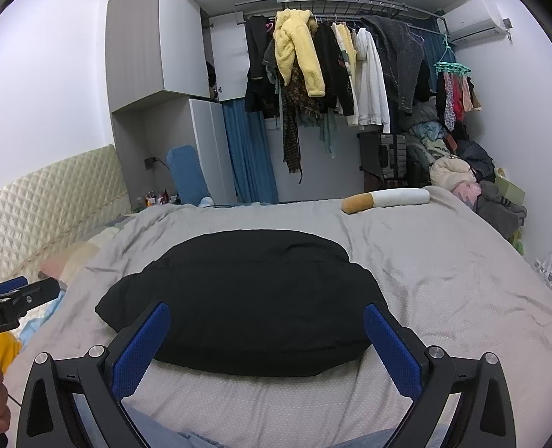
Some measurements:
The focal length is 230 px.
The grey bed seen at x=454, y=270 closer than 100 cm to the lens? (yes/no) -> yes
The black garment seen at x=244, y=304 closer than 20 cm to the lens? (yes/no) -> no
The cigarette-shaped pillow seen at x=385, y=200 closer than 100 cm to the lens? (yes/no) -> yes
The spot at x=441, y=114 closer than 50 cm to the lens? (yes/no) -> no
